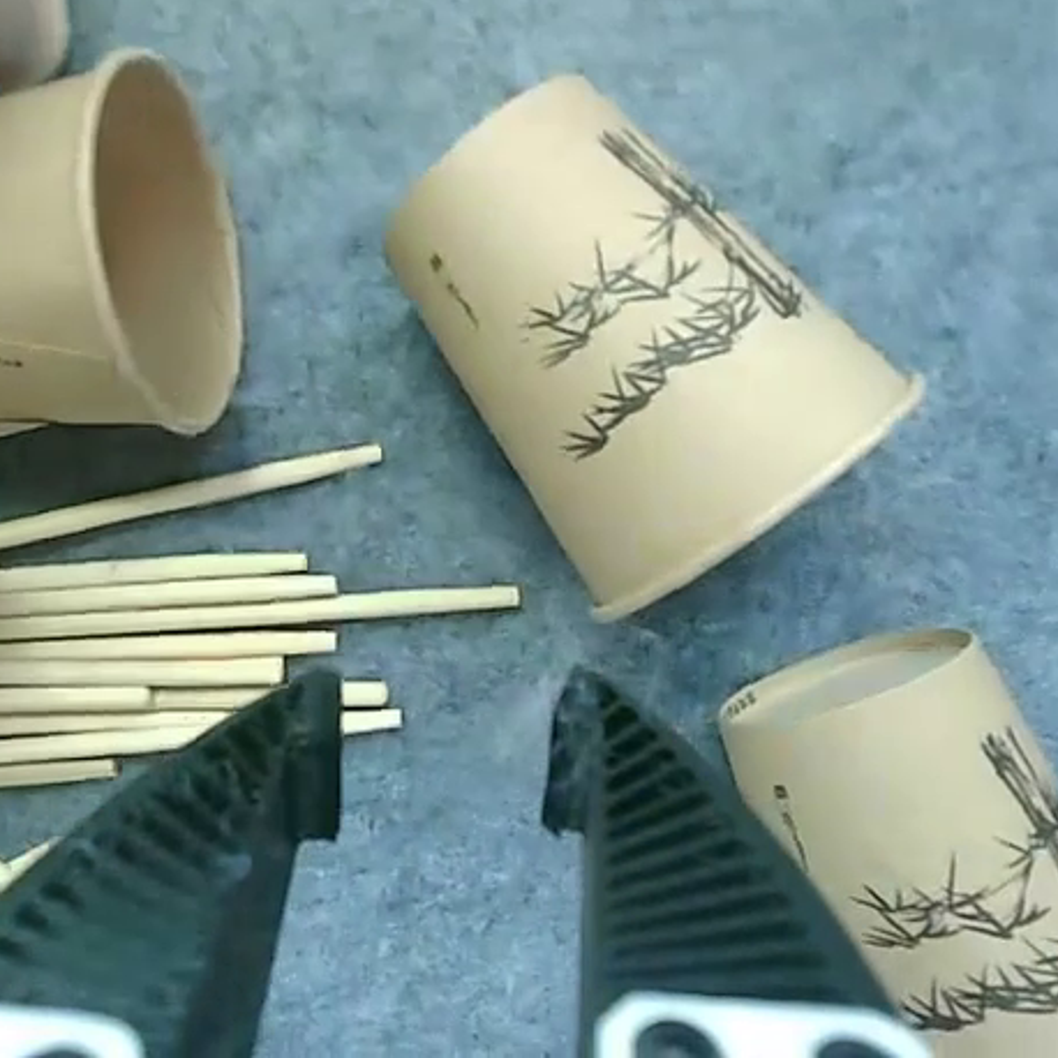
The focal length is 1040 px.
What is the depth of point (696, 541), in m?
0.17
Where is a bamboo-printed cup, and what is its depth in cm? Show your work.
Pixel: (661, 343)
Edges: (475, 127), (777, 522)
Apparent span = √((777 − 475)² + (522 − 127)²) = 497 px
Physical span ≈ 8.7 cm
Depth = focal length × physical span / apparent span = 1040 × 8.7 / 497 = 18.2 cm
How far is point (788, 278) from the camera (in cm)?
18.5
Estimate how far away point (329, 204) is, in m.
0.24
